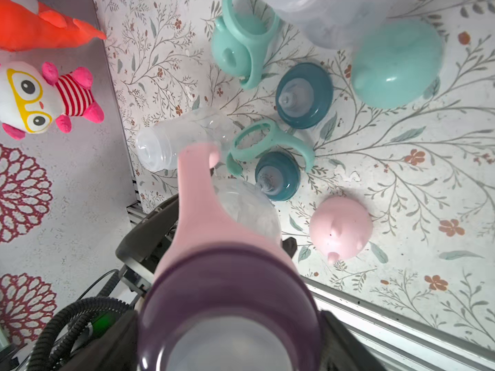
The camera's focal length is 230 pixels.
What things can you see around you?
Baby bottle parts, caps, handles, soft toys, floral mat

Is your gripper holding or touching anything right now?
Yes, it seems to be holding a purple and pink ring-shaped part with a handle.

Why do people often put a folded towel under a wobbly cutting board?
A damp folded towel adds grip and keeps the board from sliding while they cut.

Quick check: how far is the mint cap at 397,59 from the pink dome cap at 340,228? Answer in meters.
Around 0.152 meters.

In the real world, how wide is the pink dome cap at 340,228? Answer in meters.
Around 0.071 meters, I'd say.

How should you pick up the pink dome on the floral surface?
Grip it gently by its sides so that it doesn't slip or roll away.

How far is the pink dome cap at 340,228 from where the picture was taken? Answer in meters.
The camera is 0.254 meters from the pink dome cap at 340,228.

